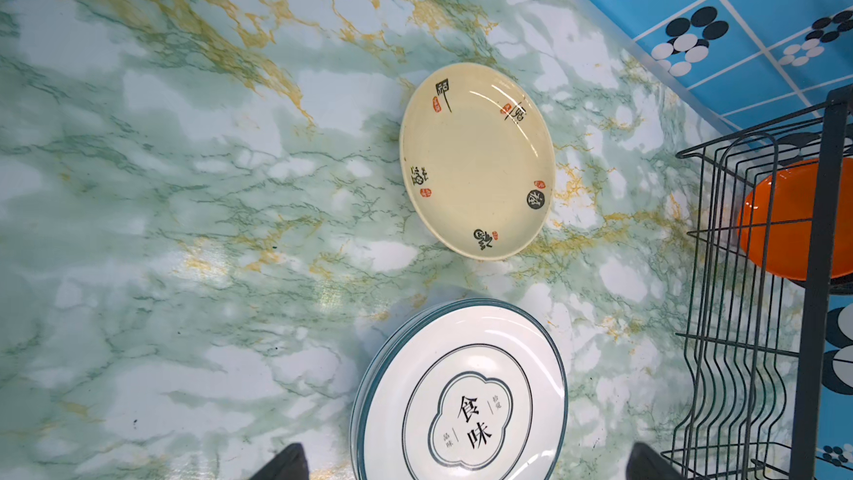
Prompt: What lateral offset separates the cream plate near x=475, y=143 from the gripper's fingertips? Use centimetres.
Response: It comes to 1.4 centimetres to the right.

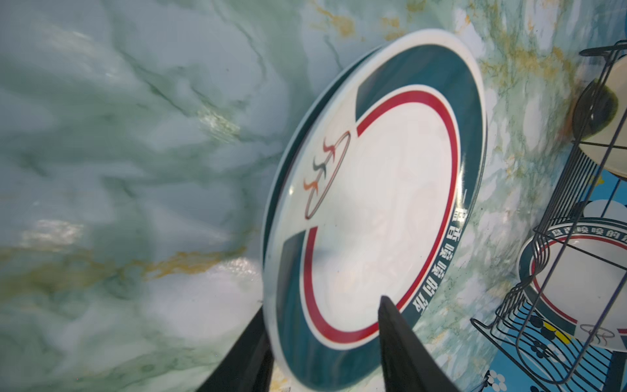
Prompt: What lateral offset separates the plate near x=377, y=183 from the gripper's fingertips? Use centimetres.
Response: It comes to 3.0 centimetres to the right.

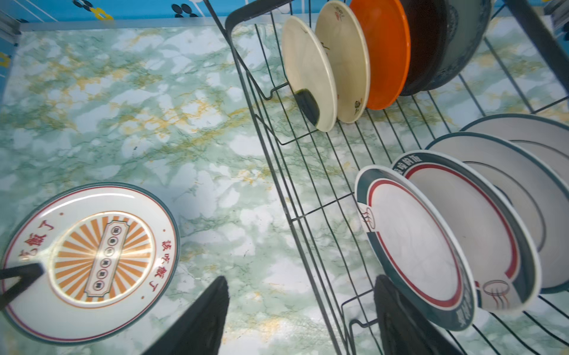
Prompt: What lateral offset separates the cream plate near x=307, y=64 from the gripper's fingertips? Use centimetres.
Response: It comes to 1.4 centimetres to the right.

